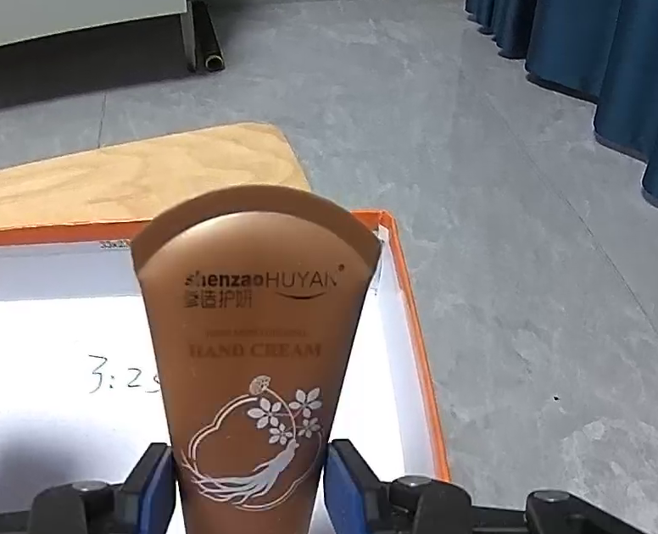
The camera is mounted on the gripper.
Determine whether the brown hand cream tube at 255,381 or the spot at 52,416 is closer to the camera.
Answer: the brown hand cream tube at 255,381
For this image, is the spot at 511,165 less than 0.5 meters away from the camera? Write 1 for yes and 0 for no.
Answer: 0
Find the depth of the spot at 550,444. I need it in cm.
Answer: 69.1 centimeters
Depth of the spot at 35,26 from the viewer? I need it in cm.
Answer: 105.4 centimeters
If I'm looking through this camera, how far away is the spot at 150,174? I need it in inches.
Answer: 15.4 inches
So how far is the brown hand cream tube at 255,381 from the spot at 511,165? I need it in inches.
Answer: 41.6 inches
